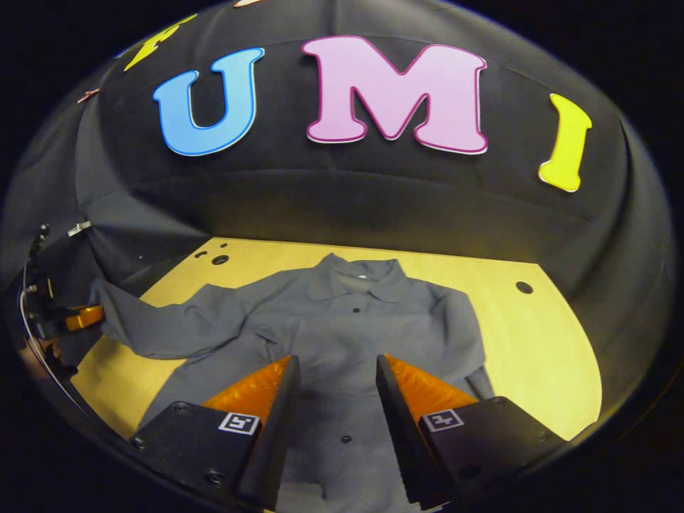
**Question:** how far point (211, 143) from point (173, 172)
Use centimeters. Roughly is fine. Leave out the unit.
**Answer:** 19

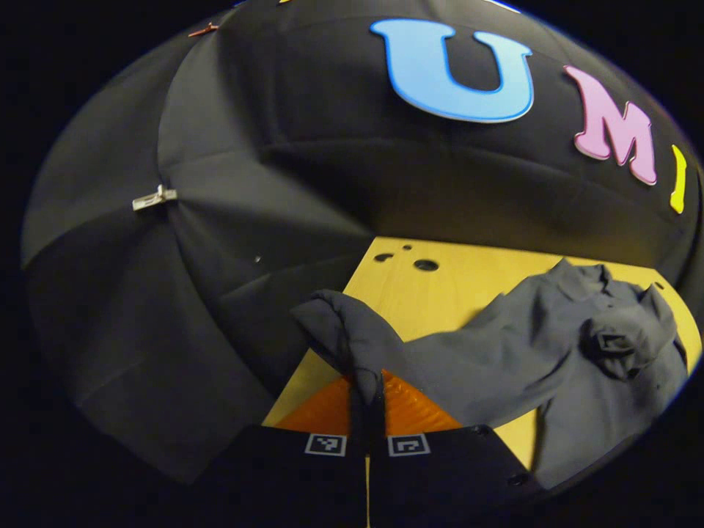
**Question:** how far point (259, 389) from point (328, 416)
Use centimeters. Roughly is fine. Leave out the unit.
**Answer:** 68

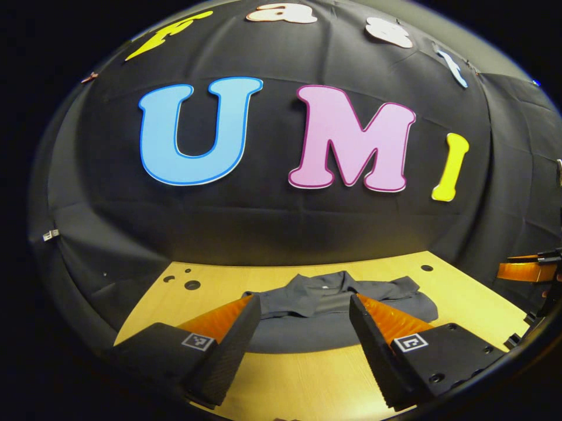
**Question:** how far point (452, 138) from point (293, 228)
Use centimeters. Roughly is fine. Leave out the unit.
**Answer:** 66

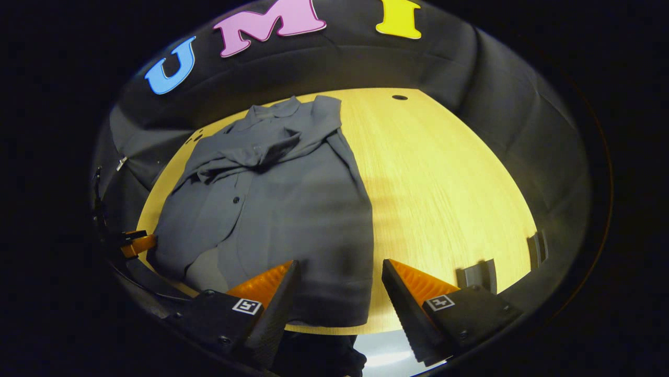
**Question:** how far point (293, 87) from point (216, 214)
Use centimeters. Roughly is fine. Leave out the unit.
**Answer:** 57

